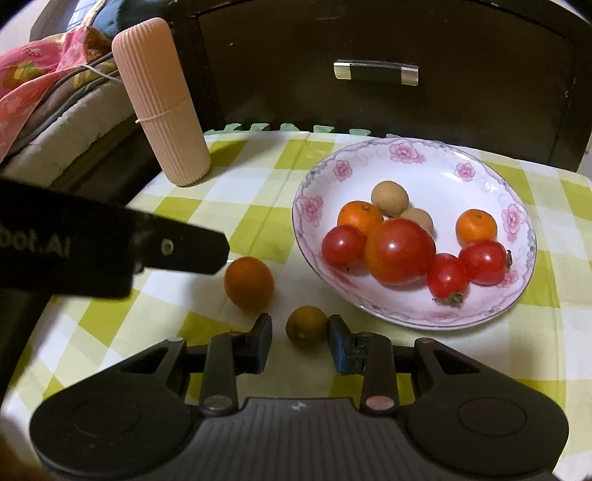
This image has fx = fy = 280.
[request] Which one is more distant from the lens: the tangerine at (249,283) or the flowered bowl at (407,148)?
[reply] Probably the flowered bowl.
[request] How far are the tangerine at (249,283) and the flowered bowl at (407,148) from each other?
[reply] It comes to 18.4 centimeters.
[request] What is the depth value of the spot at (243,235)?
[reply] Maybe 22.5 centimeters.
[request] If I'm looking through this camera, how far away is the spot at (400,204)?
[reply] Estimated at 18.9 centimeters.
[request] Depth estimate for the spot at (327,110), please.
[reply] Approximately 29.9 centimeters.
